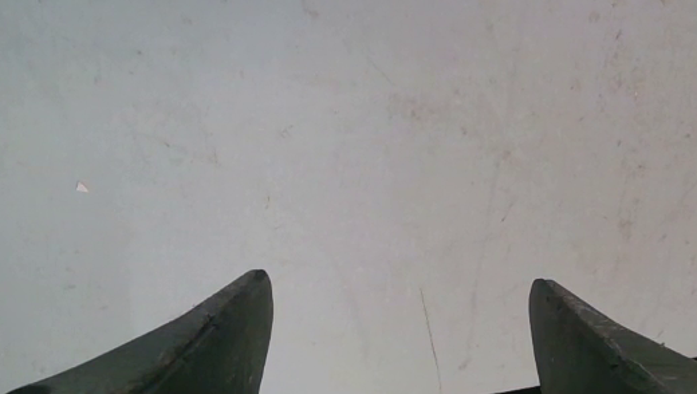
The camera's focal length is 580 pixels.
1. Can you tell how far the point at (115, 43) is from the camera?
229mm
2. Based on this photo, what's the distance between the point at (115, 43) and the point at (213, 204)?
73mm
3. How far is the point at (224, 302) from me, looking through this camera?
122mm
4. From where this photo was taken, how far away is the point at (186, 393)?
93mm
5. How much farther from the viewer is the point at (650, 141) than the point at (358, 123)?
72mm
